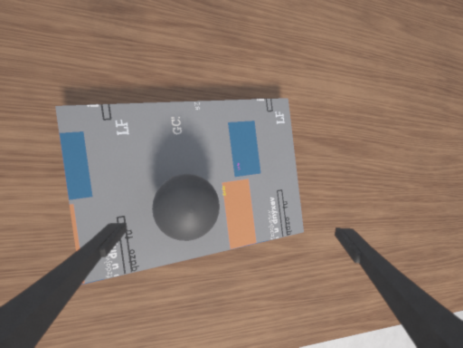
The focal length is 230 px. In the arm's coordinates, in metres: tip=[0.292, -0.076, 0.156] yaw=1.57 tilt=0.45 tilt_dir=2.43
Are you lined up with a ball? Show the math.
Ball: pixel (185, 207)
Where the gripper would land: (202, 209)
Gap right in the image ≈ -0.013 m
Gap up in the image ≈ 0.002 m
Image right, in the arm's axes = (cos(yaw), sin(yaw)) = (cos(1.57), sin(1.57)) = (0.001, 1.000)
Image up, in the arm's axes = (-sin(yaw), cos(yaw)) = (-1.000, 0.001)
Move = gap right × image right + gap up × image up = -0.013 × (0.001, 1.000) + 0.002 × (-1.000, 0.001) = (-0.002, -0.013) m
Target = tip + move = (0.292, -0.076) + (-0.002, -0.013) = (0.290, -0.089) m
Distance to move = √((-0.002)² + (-0.013)²) = 0.013 m
Lined up (within 0.02 m)? 0.013 < 0.02, so yes
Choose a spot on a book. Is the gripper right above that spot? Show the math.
Book: pixel (165, 147)
Where the gripper would land: (202, 209)
Gap right in the image ≈ -0.027 m
Gap up in the image ≈ 0.052 m
Image right, in the arm's axes = (cos(yaw), sin(yaw)) = (cos(1.57), sin(1.57)) = (0.001, 1.000)
Image up, in the arm's axes = (-sin(yaw), cos(yaw)) = (-1.000, 0.001)
Move = gap right × image right + gap up × image up = -0.027 × (0.001, 1.000) + 0.052 × (-1.000, 0.001) = (-0.052, -0.027) m
Target = tip + move = (0.292, -0.076) + (-0.052, -0.027) = (0.240, -0.103) m
Distance to move = √((-0.052)² + (-0.027)²) = 0.059 m
Lined up (within 0.02 m)? 0.059 ≥ 0.02, so no
